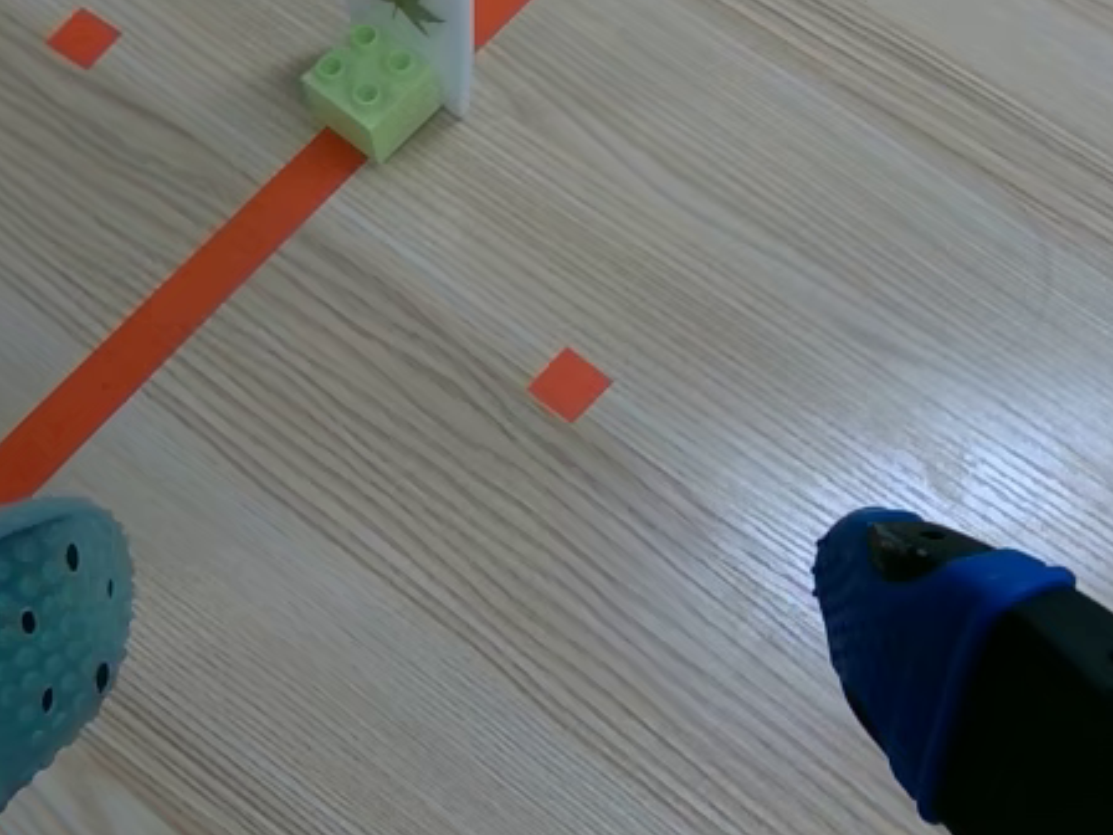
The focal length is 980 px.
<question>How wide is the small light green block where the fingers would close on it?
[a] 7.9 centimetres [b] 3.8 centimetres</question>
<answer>b</answer>
